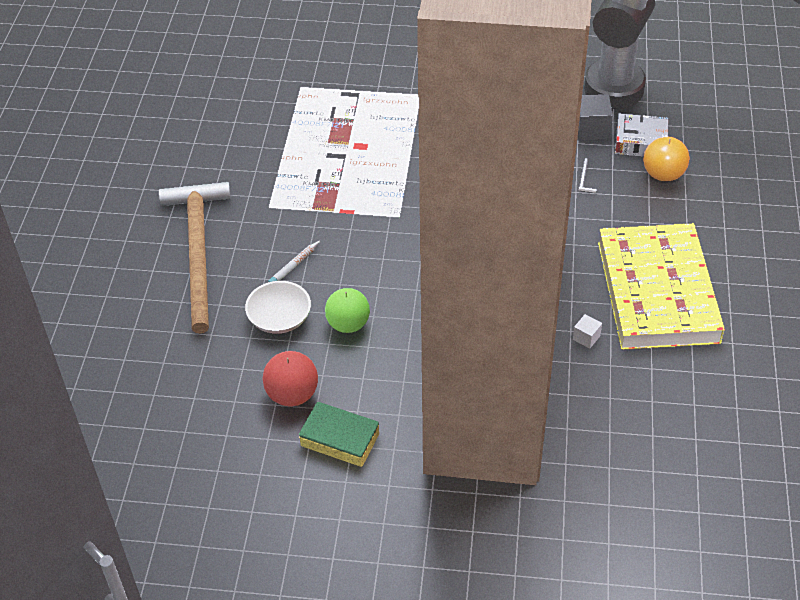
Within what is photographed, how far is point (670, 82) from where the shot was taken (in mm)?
2245

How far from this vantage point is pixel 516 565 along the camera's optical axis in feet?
5.371

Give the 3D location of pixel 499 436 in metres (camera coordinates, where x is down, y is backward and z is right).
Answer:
(0.173, -1.641, 0.126)

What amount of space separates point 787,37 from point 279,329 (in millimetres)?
1106

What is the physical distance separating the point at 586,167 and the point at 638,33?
228mm

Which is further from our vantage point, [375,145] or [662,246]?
[375,145]

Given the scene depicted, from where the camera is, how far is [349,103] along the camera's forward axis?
7.303 feet

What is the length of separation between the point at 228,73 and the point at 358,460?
86.6 centimetres

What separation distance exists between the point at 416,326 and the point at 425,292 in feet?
1.474

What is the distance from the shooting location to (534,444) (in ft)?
5.395

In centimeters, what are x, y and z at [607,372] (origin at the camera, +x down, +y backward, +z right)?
(10.3, -183.5, 29.4)

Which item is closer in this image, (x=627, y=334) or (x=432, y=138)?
(x=432, y=138)

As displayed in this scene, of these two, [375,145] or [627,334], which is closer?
[627,334]

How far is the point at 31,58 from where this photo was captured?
2325 millimetres

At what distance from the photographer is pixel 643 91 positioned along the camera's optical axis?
220.8cm

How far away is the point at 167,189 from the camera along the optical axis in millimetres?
2059

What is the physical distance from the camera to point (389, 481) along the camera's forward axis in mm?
1723

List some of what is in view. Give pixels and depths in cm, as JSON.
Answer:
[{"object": "marker", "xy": [294, 263], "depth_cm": 197.0}]
